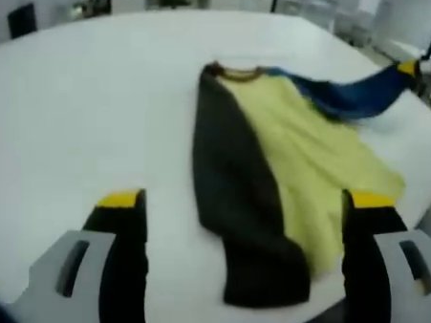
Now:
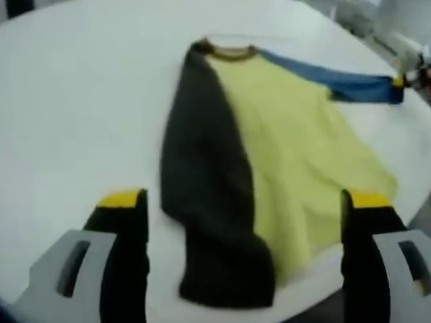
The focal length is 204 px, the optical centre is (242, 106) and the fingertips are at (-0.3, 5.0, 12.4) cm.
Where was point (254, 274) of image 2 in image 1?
[290, 276]
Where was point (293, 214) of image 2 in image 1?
[320, 222]
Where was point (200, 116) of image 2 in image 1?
[222, 136]
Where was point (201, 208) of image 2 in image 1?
[233, 220]
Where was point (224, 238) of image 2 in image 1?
[261, 245]
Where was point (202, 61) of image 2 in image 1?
[216, 84]
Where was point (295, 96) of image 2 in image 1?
[306, 112]
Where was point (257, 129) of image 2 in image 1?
[276, 145]
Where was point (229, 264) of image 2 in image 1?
[267, 268]
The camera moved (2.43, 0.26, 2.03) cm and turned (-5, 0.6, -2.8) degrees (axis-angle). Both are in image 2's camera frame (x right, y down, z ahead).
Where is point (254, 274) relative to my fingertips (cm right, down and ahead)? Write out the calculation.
Same point in image 1: (290, 276)
Lens distortion: too large to triangulate
Depth ≈ 14.2 cm
Right of the camera ≈ 1.1 cm
Down from the camera ≈ 15.8 cm
From the fingertips = (right, down, depth) - fingertips = (1.1, 15.8, 14.2) - (-0.3, 5.0, 12.4) = (1.4, 10.8, 1.8) cm
Would closing now pinch that exact spot? no
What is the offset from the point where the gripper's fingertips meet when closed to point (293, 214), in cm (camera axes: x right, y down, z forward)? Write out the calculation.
Same point in image 1: (320, 222)
Lens distortion: too large to triangulate
Depth ≈ 17.7 cm
Right of the camera ≈ 5.1 cm
Down from the camera ≈ 10.7 cm
From the fingertips = (right, down, depth) - fingertips = (5.1, 10.7, 17.7) - (-0.3, 5.0, 12.4) = (5.4, 5.7, 5.3) cm
Would closing now pinch that exact spot? no
